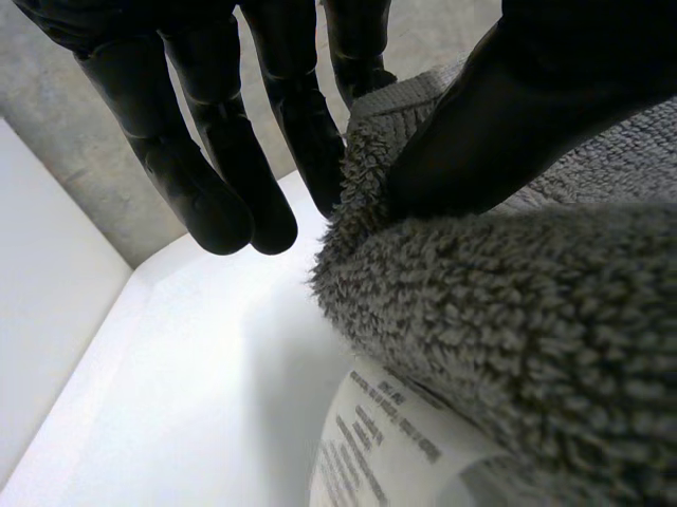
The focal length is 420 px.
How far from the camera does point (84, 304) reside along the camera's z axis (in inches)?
16.87

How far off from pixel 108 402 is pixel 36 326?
0.128 m

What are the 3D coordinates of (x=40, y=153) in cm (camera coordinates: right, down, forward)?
(-37.4, -13.0, 51.5)

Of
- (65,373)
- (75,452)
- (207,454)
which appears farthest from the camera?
(65,373)

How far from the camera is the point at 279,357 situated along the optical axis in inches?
9.28

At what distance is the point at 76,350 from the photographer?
378mm

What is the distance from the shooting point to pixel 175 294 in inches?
15.67

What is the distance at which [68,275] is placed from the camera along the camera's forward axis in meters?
0.435

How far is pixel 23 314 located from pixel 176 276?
5.36 inches

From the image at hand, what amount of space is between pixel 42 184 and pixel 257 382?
42.8cm

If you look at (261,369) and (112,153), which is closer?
(261,369)

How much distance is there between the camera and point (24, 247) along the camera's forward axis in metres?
0.397

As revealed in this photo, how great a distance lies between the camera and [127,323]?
394 millimetres

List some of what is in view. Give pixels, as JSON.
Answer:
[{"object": "white care label", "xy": [392, 443]}]

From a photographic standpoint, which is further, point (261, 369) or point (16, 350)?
point (16, 350)

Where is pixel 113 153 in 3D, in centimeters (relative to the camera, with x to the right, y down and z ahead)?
(-29.1, -13.4, 53.2)

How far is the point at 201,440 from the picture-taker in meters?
0.211

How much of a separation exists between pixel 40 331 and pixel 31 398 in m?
0.068
